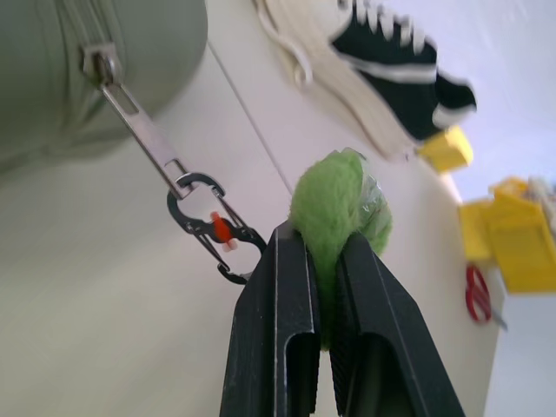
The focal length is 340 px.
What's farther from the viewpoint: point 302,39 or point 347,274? Point 302,39.
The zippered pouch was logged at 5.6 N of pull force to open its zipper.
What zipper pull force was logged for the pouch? The logged zipper pull force is 5.6 N.
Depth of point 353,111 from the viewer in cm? 40.9 centimeters.
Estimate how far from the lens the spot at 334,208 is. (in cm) 7.7 centimeters.
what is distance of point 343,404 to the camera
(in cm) 6.9 centimeters.
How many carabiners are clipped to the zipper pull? There is one carabiner on the zipper pull.
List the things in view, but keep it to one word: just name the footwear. Shoe
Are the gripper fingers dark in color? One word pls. Yes
